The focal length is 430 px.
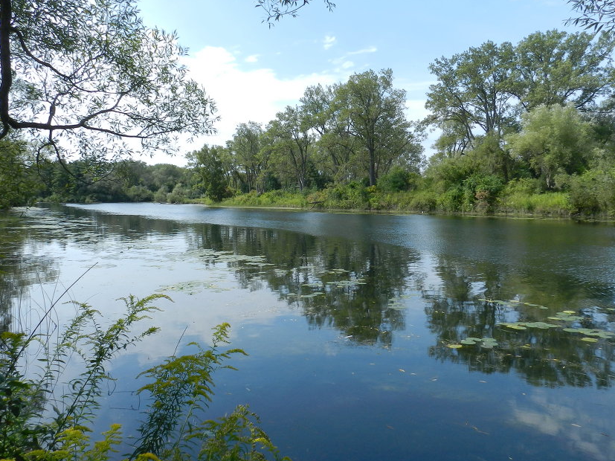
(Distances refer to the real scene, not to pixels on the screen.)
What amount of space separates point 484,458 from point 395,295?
224 inches

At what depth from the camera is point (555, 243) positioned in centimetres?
1762

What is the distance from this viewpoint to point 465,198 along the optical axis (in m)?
39.9

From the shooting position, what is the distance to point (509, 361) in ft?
19.2

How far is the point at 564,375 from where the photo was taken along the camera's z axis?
5397 millimetres

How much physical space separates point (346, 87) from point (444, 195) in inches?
650

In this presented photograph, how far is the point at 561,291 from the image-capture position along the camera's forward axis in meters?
9.70

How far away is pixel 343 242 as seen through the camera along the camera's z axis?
1990 centimetres

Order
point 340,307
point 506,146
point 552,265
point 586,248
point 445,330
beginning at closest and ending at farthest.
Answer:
point 445,330, point 340,307, point 552,265, point 586,248, point 506,146

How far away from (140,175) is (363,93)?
42715 millimetres

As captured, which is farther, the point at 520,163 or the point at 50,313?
the point at 520,163

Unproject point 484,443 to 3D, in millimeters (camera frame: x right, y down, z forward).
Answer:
(1654, 1982, 4090)

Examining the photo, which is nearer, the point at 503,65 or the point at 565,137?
the point at 565,137

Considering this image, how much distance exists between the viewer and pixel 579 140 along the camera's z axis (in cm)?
3493

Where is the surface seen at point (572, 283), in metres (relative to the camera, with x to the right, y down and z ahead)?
(6.50, 1.29, 10.53)

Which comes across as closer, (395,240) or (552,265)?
(552,265)

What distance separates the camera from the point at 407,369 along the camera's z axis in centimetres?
568

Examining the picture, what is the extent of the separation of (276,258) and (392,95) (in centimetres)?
3865

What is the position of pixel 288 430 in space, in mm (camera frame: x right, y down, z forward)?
(-187, 1963, 4309)

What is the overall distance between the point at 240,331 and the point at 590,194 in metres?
30.5

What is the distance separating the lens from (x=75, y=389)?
4758 mm

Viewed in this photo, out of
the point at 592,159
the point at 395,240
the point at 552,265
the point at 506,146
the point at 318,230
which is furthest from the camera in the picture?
the point at 506,146

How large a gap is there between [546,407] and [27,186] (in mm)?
7133
